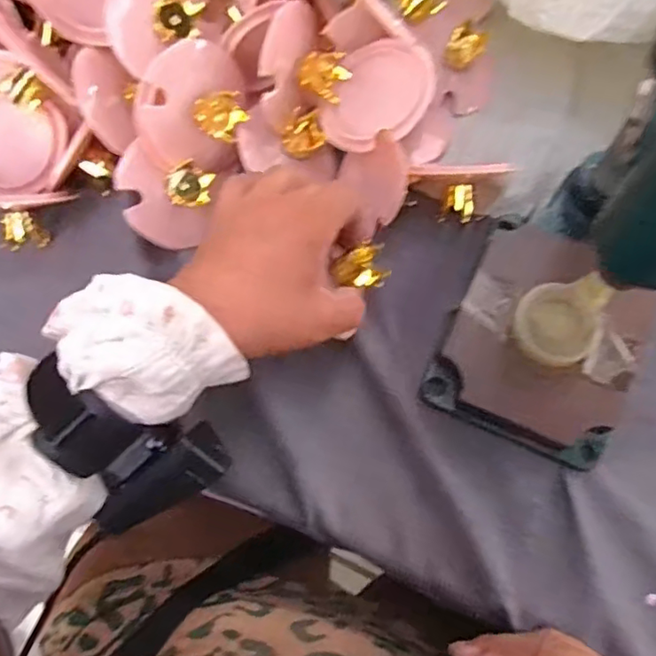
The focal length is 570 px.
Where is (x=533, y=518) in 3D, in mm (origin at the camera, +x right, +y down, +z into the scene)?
(125, 117, 337)

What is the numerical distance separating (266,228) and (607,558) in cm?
27.3

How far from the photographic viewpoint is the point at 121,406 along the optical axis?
26.1 cm

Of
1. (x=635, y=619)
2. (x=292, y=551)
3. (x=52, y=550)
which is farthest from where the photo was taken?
(x=292, y=551)

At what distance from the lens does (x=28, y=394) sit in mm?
264

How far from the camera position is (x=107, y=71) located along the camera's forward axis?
381 mm

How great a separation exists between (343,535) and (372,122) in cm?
26.0

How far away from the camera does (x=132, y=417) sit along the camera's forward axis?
0.265 metres

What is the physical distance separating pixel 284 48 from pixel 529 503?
31.9 cm

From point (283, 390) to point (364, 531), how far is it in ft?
0.332

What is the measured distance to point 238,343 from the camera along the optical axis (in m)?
0.276

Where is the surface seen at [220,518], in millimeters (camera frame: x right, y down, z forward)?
(-88, 156, 459)

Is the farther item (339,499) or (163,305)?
(339,499)

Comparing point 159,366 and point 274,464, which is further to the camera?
point 274,464

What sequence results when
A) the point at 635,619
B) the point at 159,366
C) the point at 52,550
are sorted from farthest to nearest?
the point at 635,619 → the point at 52,550 → the point at 159,366

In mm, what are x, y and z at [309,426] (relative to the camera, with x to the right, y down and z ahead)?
(-11, 64, 360)

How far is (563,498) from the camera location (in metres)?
0.337

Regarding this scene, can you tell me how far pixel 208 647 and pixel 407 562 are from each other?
5.06 inches

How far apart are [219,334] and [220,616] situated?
196 mm

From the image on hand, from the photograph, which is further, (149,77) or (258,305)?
(149,77)

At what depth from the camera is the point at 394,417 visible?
0.363 meters

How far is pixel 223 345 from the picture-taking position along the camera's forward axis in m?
0.264

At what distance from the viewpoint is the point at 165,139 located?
1.207ft
